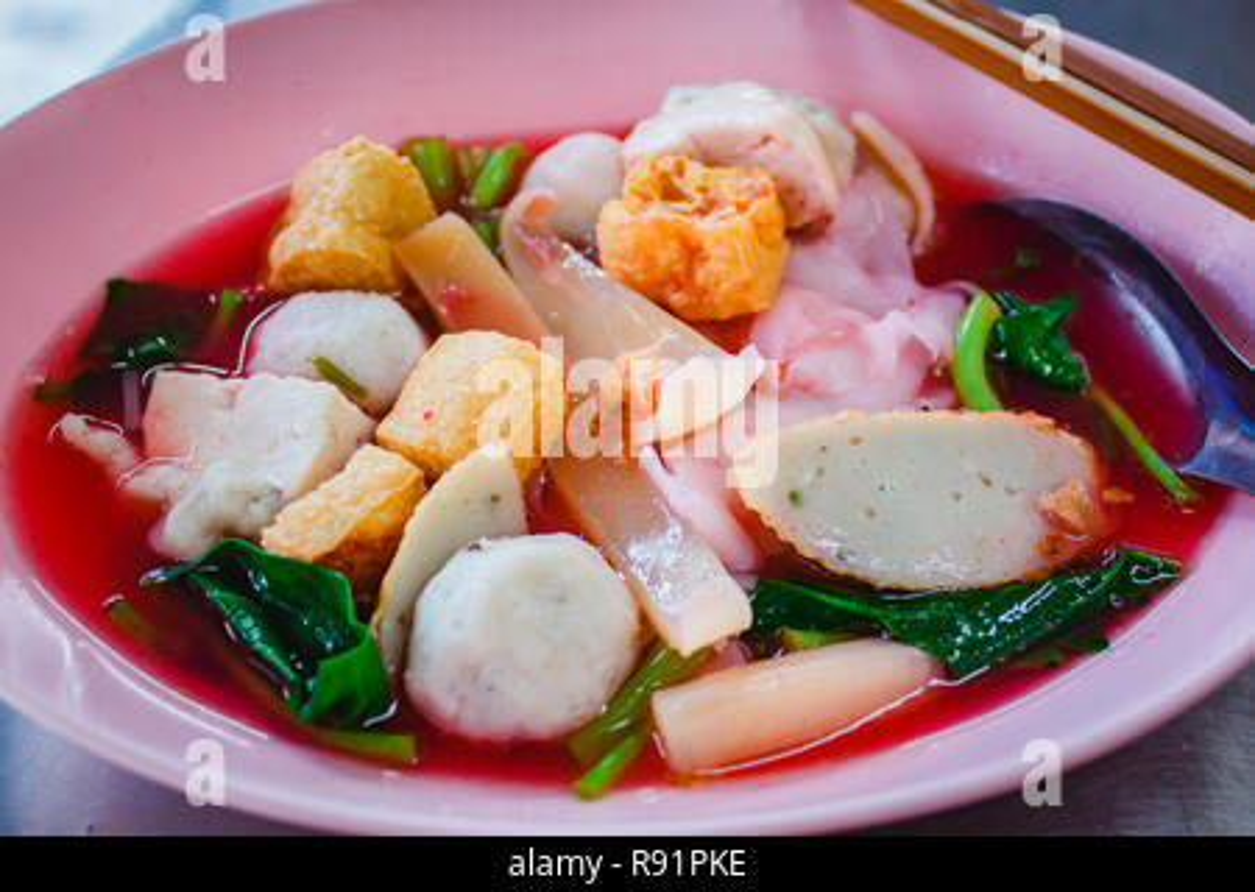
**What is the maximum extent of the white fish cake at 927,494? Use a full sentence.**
The object referred to as the white fish cake at 927,494 is roughly 5.6 centimetres long.

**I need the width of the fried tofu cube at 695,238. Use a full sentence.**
The estimated width of the fried tofu cube at 695,238 is 3.2 centimetres.

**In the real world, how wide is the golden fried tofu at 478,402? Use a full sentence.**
From the image, the width of the golden fried tofu at 478,402 is estimated at 2.9 centimetres.

